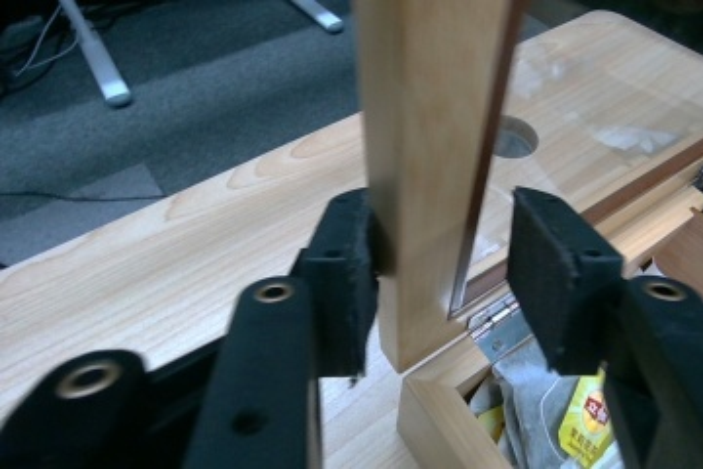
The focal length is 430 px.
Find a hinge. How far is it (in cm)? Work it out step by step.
Pixel: (498, 327)
Opposite edges: (486, 307), (513, 347)
Span in the image = sqrt((513 - 486)**2 + (347 - 307)**2) = 48 px
Physical span ~ 1.7 cm
Depth = focal length * physical span / span in the image = 430 * 1.7 / 48 = 15.2 cm
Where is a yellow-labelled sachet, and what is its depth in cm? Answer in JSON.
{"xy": [584, 432], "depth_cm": 15.0}
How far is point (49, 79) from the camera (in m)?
1.329
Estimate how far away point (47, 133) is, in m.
1.190
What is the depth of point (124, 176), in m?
1.118
